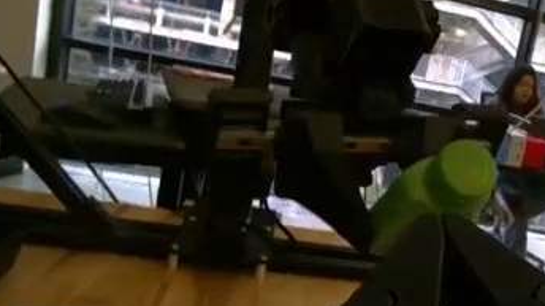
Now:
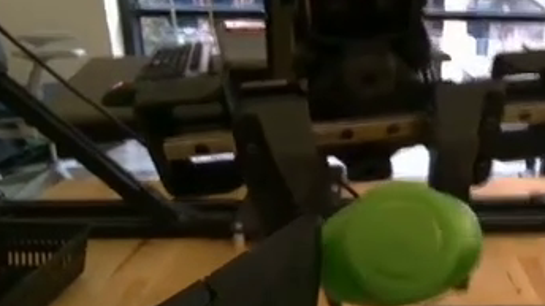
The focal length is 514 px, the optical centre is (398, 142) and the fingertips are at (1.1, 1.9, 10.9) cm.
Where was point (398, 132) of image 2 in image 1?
[385, 149]
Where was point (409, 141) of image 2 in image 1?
[387, 160]
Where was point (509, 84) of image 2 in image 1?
[464, 126]
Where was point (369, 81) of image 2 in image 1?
[375, 109]
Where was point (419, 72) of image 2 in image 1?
[406, 109]
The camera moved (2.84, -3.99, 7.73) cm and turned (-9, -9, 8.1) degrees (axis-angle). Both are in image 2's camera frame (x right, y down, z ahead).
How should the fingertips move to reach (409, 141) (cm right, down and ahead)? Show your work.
Match in image 1: (387, 160)
Lens distortion: small
With the camera's turn undone = (387, 160) rotated by (9, 9, -8.1) degrees = (465, 74)
Disparity in y = 74 - 141 = -67 px
Pixels from centre = 74 - 142 = -68 px
Depth = (focal length × move down - pixels from centre × move ahead) / disparity = (514 × (-3.99) - (-68) × 7.73) / (-67) = (-2050.86 - (-525.64)) / (-67) = -1525.22 / (-67) = 22.8 cm
Right of the camera = (x - centre x) × depth / focal length = (409 - 398) × 22.8 / 514 = 0.5 cm
Down from the camera = (y - centre y) × depth / focal length = (141 - 142) × 22.8 / 514 = 0.0 cm
From the fingertips = (right, down, depth) - fingertips = (0.5, 0.0, 22.8) - (1.1, 1.9, 10.9) = (-0.6, -1.9, 11.9) cm
Between the fingers? no
